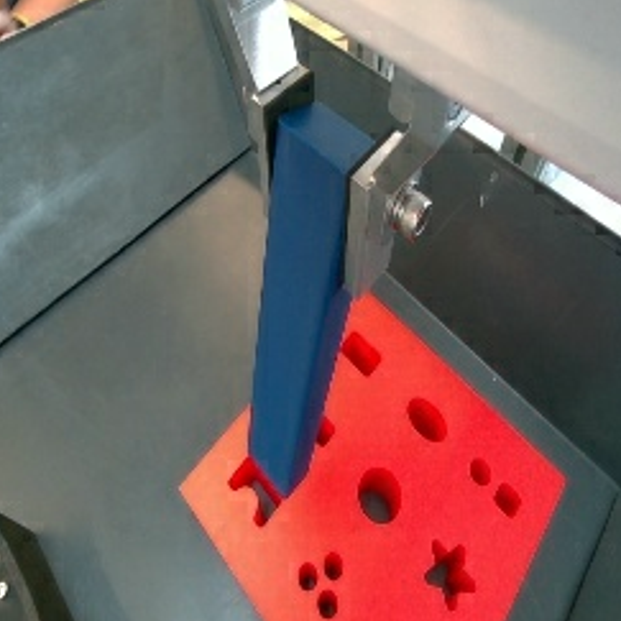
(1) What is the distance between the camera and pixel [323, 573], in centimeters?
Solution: About 29.5 cm
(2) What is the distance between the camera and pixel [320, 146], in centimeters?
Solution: About 12.2 cm
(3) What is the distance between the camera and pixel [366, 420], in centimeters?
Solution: About 35.1 cm
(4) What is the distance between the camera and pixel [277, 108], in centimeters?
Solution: About 12.9 cm
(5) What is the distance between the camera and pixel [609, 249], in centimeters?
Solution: About 32.9 cm
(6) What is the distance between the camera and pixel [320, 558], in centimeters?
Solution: About 30.0 cm
